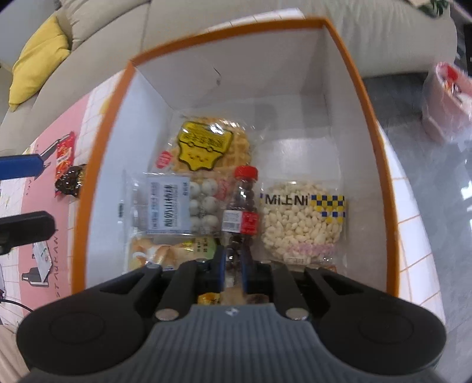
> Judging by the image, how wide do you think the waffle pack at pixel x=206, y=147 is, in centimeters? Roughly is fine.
Approx. 8 cm
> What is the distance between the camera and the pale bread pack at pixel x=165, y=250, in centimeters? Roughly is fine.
Approx. 19 cm
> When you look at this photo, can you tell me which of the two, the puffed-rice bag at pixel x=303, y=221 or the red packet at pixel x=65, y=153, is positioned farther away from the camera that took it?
The red packet
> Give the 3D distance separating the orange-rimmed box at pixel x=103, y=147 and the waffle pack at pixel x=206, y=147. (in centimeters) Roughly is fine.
Approx. 10 cm
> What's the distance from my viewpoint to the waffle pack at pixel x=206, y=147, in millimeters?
Approx. 217 mm
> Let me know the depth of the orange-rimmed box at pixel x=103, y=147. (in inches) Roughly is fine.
Approx. 7 in
